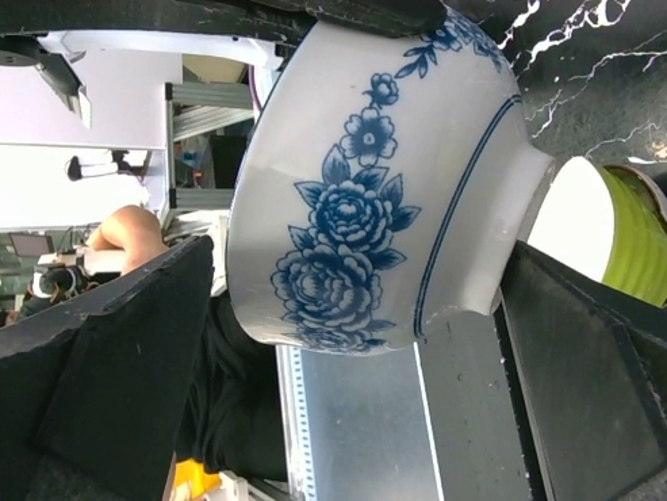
- Give your best guess for how wide the white bowl at [391, 172] is.
A: 66 mm
B: 304 mm
C: 142 mm
- A
